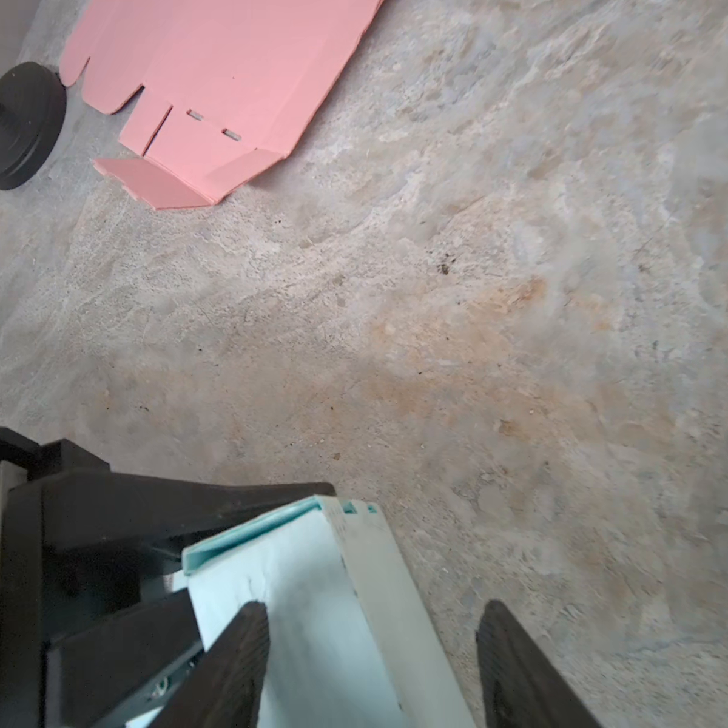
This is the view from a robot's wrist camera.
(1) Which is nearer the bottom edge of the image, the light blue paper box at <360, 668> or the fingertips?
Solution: The light blue paper box at <360, 668> is nearer the bottom of the image than the fingertips.
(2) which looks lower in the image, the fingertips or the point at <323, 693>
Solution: In the image, the point at <323, 693> appears lower than the fingertips.
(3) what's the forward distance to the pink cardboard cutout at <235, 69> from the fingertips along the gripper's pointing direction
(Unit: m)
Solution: It's 0.303 m.
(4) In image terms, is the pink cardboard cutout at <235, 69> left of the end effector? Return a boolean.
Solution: true
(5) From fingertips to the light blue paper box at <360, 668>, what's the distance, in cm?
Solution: Around 1.0 cm to the light blue paper box at <360, 668>.
